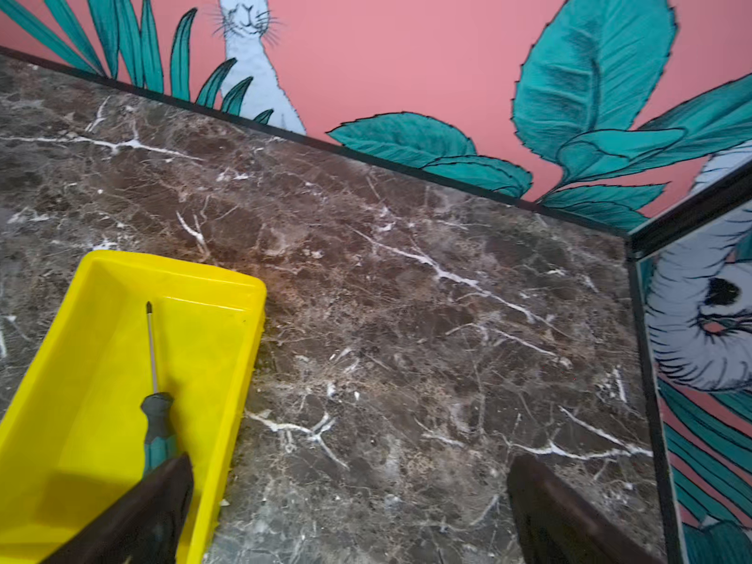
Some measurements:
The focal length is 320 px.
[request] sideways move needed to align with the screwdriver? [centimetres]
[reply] Left by 18.9 cm
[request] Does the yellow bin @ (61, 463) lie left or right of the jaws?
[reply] Left
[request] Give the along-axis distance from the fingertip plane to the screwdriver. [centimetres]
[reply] About 17.0 cm
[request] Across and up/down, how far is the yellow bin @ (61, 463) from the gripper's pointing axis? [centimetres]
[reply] Left by 27.1 cm / down by 18.4 cm
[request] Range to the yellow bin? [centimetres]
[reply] About 29.8 cm
